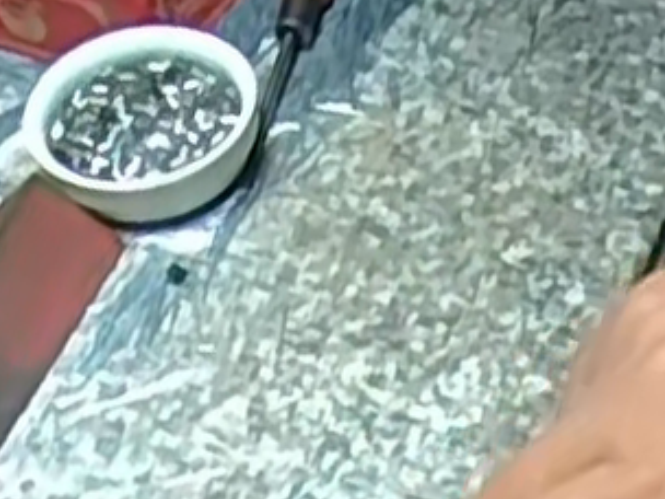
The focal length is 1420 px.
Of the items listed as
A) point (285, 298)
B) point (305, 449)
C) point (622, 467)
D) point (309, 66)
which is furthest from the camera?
point (309, 66)

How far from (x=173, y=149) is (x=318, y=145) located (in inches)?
1.87

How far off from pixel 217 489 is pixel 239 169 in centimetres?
11.8

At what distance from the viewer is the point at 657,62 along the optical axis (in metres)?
0.488

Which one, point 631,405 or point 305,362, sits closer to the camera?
point 631,405

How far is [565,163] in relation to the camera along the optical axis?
0.458 m

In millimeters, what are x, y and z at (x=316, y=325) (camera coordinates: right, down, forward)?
(-5, 23, 427)

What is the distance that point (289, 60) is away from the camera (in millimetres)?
507

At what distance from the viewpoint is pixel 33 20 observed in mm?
509

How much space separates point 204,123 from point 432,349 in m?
0.115

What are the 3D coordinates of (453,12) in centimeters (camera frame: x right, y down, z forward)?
(4.5, -8.7, 52.0)

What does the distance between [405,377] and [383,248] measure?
0.052 m

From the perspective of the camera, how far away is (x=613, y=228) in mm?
437

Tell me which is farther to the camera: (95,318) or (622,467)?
(95,318)

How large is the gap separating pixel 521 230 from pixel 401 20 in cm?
11.7

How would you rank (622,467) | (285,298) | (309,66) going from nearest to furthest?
1. (622,467)
2. (285,298)
3. (309,66)

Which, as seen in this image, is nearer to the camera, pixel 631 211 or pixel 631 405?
pixel 631 405

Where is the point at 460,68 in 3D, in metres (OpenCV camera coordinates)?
(0.045, -0.063, 0.498)

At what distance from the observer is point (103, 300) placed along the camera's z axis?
442 mm

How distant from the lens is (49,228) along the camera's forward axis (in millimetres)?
448

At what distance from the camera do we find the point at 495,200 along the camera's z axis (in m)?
0.451

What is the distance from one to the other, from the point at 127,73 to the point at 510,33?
136 millimetres

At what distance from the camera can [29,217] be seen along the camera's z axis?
447 mm
